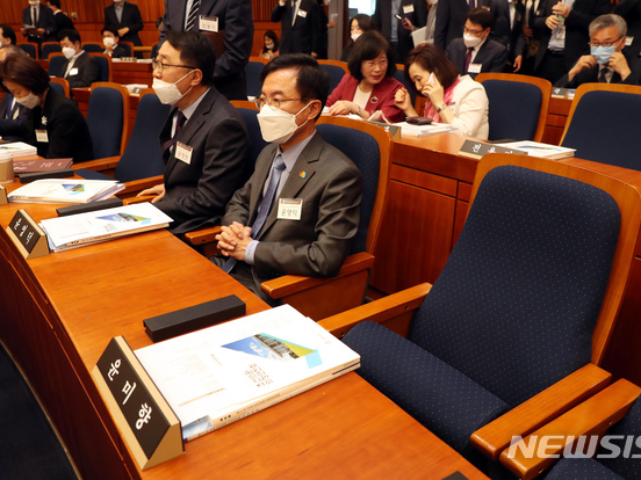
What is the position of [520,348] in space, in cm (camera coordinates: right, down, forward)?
(44, 24, 116)

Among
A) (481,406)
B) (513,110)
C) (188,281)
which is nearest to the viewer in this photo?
(481,406)

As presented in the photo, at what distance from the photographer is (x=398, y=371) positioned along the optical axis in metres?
1.13

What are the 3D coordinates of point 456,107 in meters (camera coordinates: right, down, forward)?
(0.71, -0.70, 2.78)

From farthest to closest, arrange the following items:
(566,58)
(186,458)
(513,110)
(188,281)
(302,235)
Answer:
(566,58) → (513,110) → (302,235) → (188,281) → (186,458)

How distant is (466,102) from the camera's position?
2.74 metres

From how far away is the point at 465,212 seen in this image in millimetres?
2052

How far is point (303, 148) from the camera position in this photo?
1.69 metres

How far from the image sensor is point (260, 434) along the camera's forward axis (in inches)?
31.7

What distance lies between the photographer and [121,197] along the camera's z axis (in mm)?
2384

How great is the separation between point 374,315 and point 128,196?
1.57 meters

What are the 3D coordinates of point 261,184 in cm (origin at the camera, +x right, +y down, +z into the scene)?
(-20, -19, 180)

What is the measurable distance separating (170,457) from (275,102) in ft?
3.98

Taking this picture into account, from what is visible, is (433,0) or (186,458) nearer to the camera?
(186,458)

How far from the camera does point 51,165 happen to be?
2225 mm

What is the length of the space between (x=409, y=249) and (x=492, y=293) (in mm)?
1065

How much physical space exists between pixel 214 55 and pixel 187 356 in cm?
158

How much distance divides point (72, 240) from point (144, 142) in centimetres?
135

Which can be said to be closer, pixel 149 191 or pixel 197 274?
pixel 197 274

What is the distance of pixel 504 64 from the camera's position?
3972 millimetres

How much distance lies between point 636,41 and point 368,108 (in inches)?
97.4

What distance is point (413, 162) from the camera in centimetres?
223

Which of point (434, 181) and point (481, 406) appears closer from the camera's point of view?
point (481, 406)
